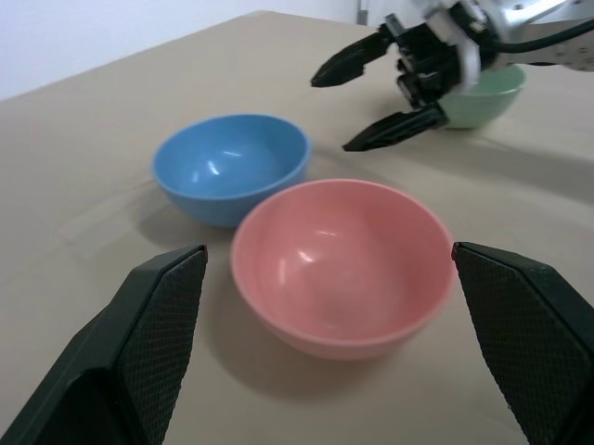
From the viewpoint of this shot, is the spot at <139, 353> under 0.036 m away? Reply YES or NO. NO
I'd like the distance from the camera to the spot at <431, 113>. About 0.295 m.
Depth to the spot at <579, 57>, please. Close to 0.278 m.
From the camera, how far is the spot at <137, 332>? Its depth is about 0.062 m.
Please give distance of the spot at <139, 353> from the spot at <137, 332>. ~0.004 m
